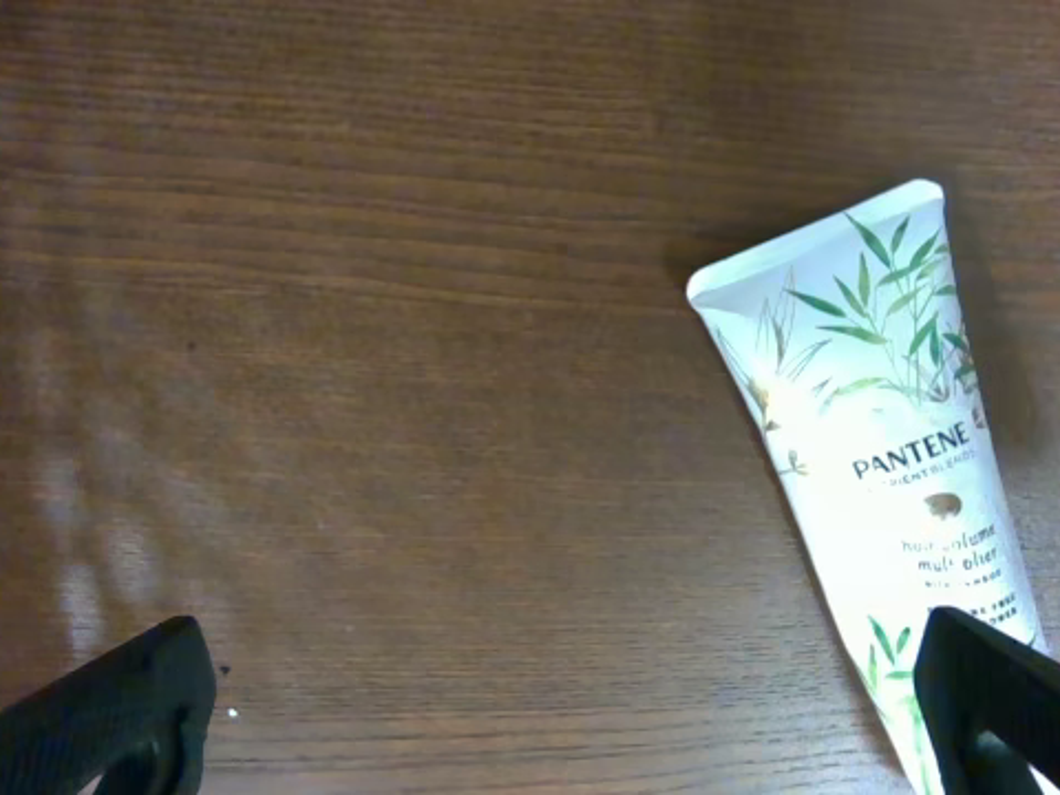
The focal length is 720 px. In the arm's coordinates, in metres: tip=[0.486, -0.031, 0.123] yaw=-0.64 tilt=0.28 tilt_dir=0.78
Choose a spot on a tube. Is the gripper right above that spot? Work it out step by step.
Tube: at (829, 308)
Going straight down, the gripper lands at: (549, 432)
Gap right in the image ≈ 0.077 m
Gap up in the image ≈ 0.040 m
Image right, in the arm's axes = (cos(yaw), sin(yaw)) = (cos(-0.64), sin(-0.64)) = (0.802, -0.597)
Image up, in the arm's axes = (-sin(yaw), cos(yaw)) = (0.597, 0.802)
Move = gap right × image right + gap up × image up = 0.077 × (0.802, -0.597) + 0.040 × (0.597, 0.802) = (0.086, -0.014) m
Goal = tip + move = (0.486, -0.031) + (0.086, -0.014) = (0.572, -0.045) m
Length of the move = √(0.086² + (-0.014)²) = 0.087 m
Lined up (within 0.02 m)? 0.087 ≥ 0.02, so no
